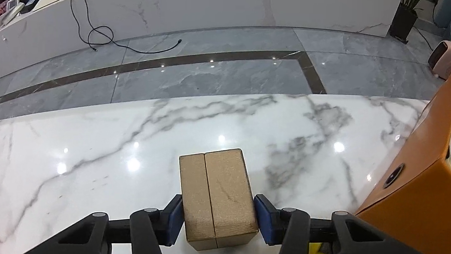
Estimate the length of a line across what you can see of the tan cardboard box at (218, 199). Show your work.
True span: about 3.9 cm
Endpoints: (183, 204), (251, 195)
Apparent span = sqrt((251 - 183)^2 + (204 - 195)^2) = 69 px
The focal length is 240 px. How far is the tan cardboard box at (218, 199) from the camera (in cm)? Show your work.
Distance from the camera = focal length * true span / apparent span = 240 * 3.9 / 69 = 13.6 cm
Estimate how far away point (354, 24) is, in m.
1.016
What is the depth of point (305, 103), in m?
0.259
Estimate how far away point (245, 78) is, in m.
0.856
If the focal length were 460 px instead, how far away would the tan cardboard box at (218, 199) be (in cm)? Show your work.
Distance from the camera = focal length * true span / apparent span = 460 * 3.9 / 69 = 26.0 cm
